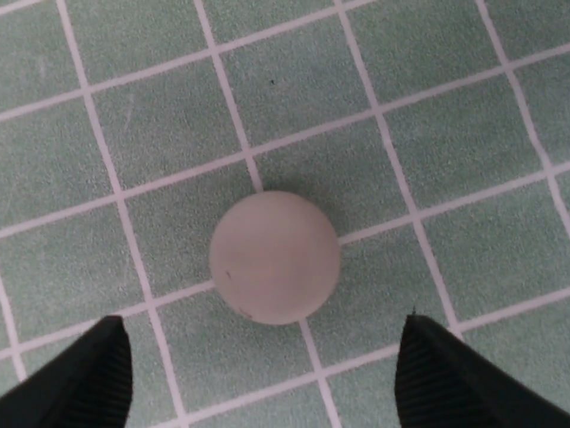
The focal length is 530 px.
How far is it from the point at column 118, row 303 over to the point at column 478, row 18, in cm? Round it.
Approximately 17 centimeters.
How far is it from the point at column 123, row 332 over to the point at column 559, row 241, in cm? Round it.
Approximately 16 centimeters.
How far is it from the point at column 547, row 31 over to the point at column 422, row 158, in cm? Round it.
Approximately 7 centimeters.
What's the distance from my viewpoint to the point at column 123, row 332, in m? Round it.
Its depth is about 0.10 meters.
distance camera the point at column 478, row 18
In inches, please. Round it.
Its depth is about 8 inches.
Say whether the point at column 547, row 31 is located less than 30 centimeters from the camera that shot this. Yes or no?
Yes
